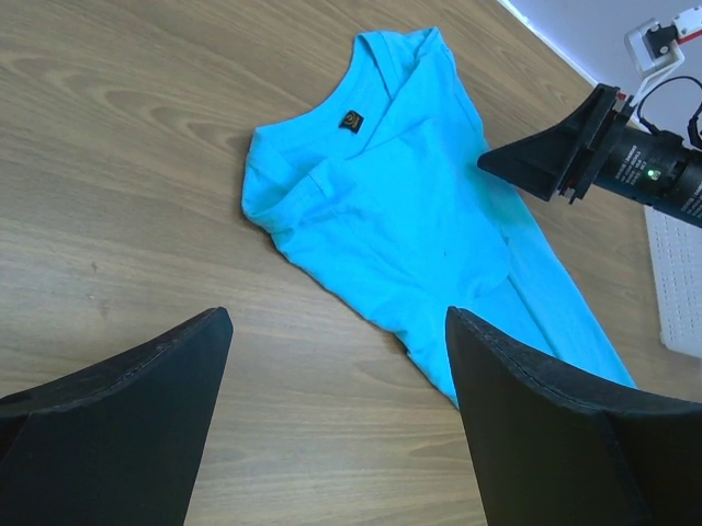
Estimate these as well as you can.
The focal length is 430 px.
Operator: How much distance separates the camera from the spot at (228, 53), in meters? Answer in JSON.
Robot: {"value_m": 0.311}
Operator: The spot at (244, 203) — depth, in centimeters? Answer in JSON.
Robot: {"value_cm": 29.4}
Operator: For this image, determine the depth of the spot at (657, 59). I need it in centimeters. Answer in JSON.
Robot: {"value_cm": 35.1}
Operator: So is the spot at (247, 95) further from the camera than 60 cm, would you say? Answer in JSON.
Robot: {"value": false}
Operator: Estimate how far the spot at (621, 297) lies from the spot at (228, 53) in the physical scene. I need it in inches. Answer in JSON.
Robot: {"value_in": 23.5}
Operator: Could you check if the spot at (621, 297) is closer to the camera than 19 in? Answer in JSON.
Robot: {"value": false}
